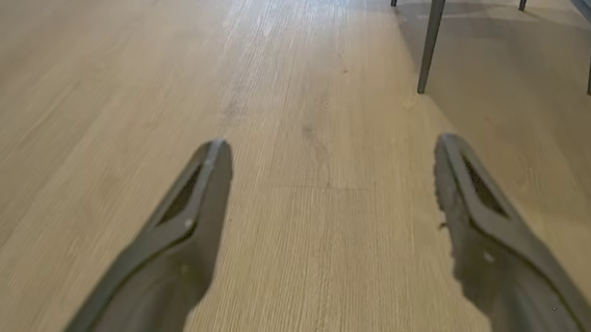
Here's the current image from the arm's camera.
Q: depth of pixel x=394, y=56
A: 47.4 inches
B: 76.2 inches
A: A
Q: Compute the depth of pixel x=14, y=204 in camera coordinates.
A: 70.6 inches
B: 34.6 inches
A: B
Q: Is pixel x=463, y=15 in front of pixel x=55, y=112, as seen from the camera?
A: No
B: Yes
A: A
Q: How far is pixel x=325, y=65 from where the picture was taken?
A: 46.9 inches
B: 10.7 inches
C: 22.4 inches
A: A
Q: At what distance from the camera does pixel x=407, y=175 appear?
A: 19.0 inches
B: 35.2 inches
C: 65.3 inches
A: B
